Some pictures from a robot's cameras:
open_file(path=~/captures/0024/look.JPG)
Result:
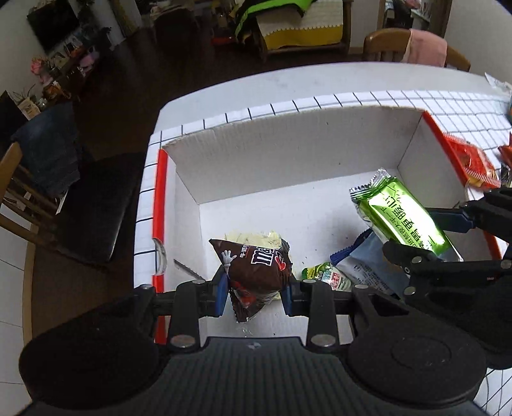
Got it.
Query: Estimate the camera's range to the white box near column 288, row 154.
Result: Roughly 24.4 cm.
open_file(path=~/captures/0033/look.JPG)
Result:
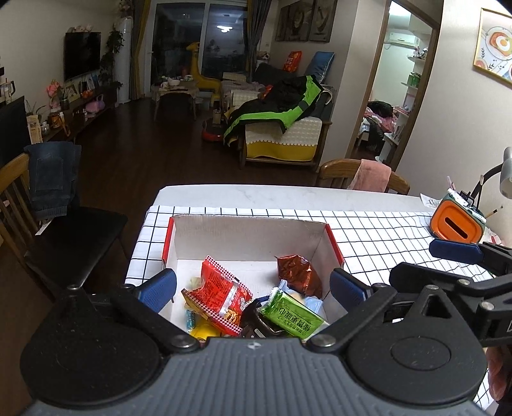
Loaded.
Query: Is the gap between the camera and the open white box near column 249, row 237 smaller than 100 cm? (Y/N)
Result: Y.
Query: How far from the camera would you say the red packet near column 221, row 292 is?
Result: Roughly 33.2 cm.
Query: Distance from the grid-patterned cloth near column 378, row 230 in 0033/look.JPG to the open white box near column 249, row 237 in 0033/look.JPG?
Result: Roughly 39.7 cm.
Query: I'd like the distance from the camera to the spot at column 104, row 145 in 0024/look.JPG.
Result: Roughly 151.2 cm.
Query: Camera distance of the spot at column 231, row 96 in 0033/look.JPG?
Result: Roughly 253.1 cm.
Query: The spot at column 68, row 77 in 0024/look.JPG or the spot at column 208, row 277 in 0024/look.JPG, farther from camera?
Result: The spot at column 68, row 77 in 0024/look.JPG.
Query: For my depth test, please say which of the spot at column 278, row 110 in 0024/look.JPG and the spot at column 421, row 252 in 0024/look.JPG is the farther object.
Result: The spot at column 278, row 110 in 0024/look.JPG.
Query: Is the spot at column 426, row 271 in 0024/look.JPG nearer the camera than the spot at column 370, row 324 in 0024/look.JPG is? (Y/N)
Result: N.
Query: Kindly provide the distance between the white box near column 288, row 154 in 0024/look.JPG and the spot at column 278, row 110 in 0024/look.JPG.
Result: Roughly 15.8 cm.
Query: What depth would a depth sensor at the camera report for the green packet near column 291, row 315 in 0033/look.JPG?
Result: Roughly 32.4 cm.
